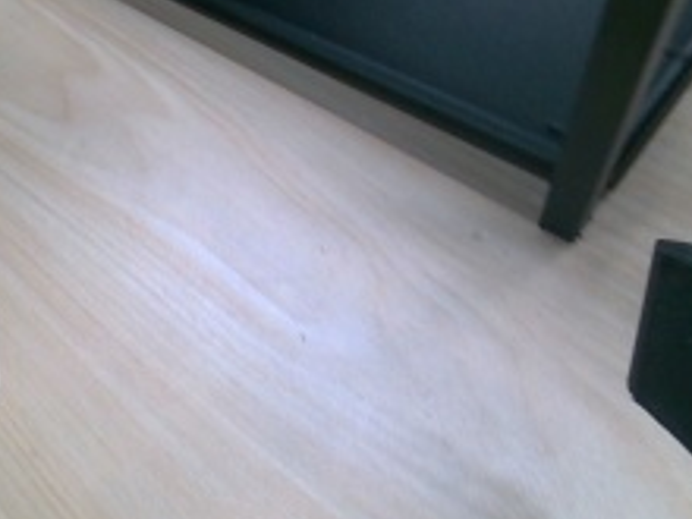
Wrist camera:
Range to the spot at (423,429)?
15.2 cm.

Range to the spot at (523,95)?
18.8 cm.

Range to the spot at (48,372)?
16.2 cm.

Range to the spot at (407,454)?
15.0 cm.

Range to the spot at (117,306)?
17.0 cm.

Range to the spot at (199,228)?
18.1 cm.

